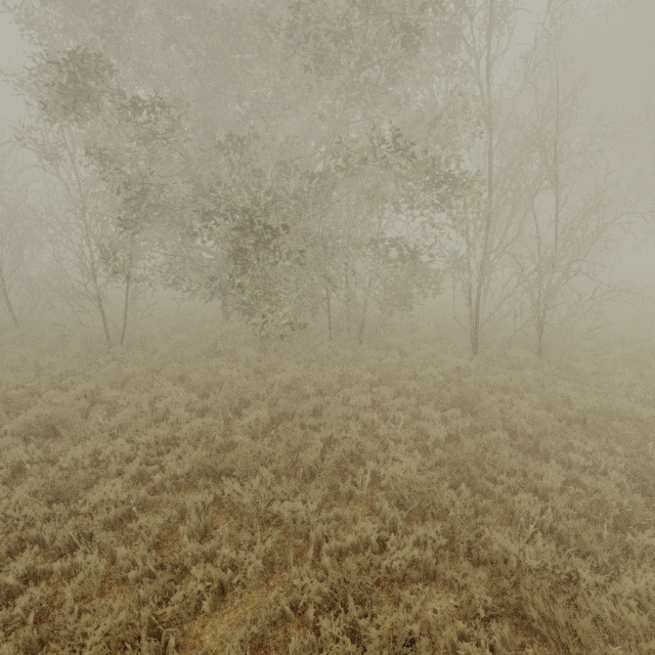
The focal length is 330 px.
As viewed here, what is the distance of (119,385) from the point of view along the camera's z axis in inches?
336

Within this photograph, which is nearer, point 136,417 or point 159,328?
point 136,417

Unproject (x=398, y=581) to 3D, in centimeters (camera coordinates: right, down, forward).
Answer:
(88, 315, 405)

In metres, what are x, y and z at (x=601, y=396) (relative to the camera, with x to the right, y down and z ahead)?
(6.22, 1.57, 7.45)

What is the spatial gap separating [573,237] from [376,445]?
8.52m

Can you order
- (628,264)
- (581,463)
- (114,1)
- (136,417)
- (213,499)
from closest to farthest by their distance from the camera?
(213,499) → (581,463) → (136,417) → (114,1) → (628,264)

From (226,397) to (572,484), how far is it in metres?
6.87

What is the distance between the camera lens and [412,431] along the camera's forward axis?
6516mm

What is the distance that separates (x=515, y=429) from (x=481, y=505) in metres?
2.58

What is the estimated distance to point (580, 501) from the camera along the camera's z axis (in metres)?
4.71

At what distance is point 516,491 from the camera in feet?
17.7

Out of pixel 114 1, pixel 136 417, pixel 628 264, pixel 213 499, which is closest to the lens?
pixel 213 499

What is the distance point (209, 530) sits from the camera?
475 cm

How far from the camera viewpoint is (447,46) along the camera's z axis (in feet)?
29.1

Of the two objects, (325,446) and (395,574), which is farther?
(325,446)

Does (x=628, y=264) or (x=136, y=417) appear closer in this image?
(x=136, y=417)

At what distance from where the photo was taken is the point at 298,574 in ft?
12.8

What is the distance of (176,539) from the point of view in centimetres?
471

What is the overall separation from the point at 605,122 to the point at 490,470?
24.0 metres

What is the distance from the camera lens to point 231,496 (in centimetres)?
489

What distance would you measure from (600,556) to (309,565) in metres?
3.82

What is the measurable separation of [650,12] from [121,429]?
26618mm

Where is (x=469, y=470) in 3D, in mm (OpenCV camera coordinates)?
(2463, 2481, 5691)
